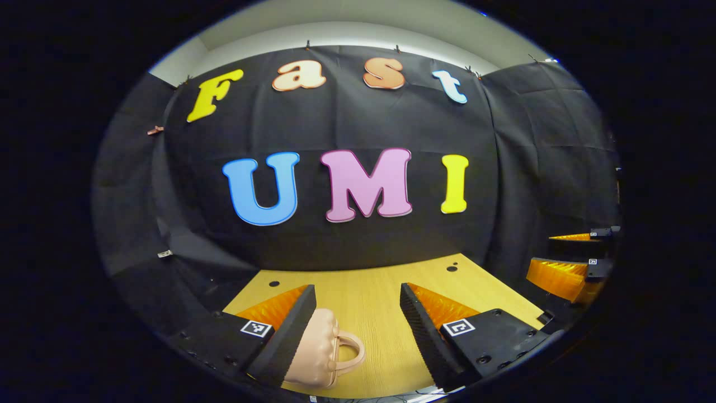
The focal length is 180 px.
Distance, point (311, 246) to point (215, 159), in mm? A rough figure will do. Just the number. 493
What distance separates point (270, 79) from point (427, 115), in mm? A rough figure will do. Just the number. 561
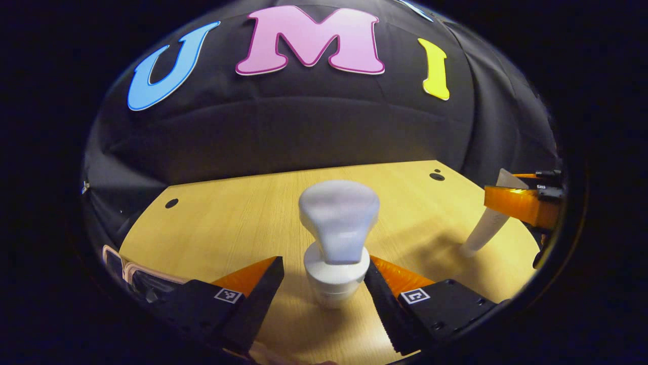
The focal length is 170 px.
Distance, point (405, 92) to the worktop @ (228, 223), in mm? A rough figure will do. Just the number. 533
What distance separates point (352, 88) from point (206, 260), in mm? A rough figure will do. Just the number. 462
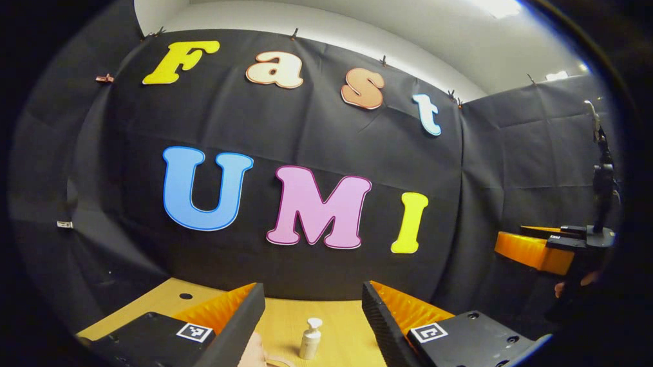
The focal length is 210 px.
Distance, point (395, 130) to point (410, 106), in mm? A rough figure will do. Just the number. 197
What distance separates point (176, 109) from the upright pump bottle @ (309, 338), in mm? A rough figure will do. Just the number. 896
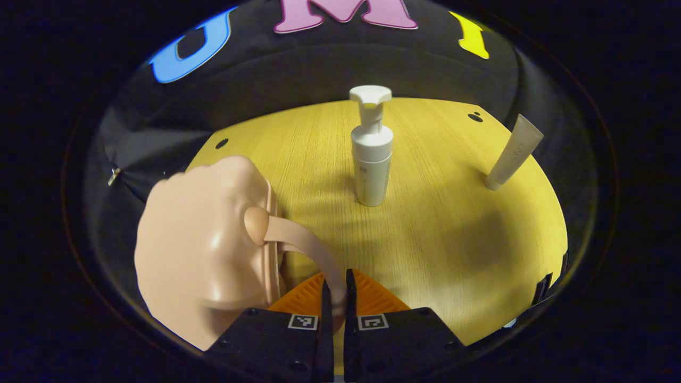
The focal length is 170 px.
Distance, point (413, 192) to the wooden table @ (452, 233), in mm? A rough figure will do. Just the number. 94
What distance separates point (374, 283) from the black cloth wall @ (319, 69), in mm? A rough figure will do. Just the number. 482
